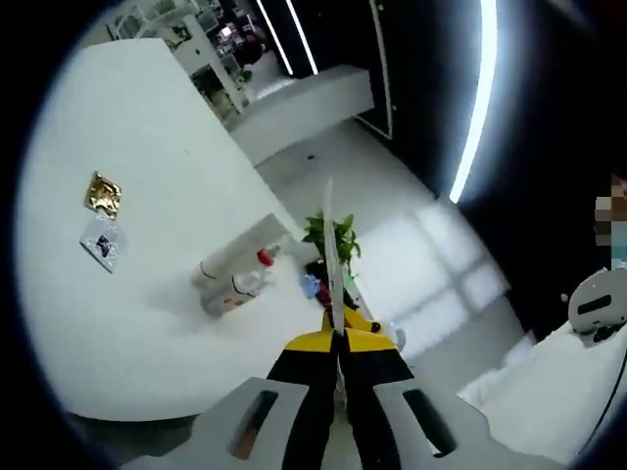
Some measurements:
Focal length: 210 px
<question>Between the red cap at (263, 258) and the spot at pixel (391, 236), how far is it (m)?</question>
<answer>around 2.388 metres</answer>
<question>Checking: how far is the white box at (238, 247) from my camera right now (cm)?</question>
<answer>around 28.4 centimetres</answer>
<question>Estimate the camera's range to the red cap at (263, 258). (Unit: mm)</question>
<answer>around 330 millimetres</answer>
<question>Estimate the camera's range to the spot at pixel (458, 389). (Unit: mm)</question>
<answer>around 1668 millimetres</answer>
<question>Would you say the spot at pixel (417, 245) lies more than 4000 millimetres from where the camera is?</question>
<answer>no</answer>
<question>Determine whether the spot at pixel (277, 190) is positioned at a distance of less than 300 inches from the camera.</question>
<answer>yes</answer>
